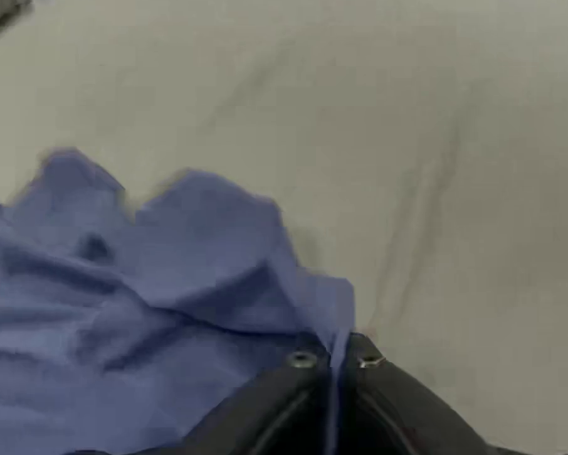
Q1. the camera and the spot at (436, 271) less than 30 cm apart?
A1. yes

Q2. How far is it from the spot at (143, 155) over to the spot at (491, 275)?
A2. about 26 cm

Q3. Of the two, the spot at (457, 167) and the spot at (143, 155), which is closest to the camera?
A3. the spot at (457, 167)

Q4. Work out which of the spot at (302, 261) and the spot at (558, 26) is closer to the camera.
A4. the spot at (302, 261)

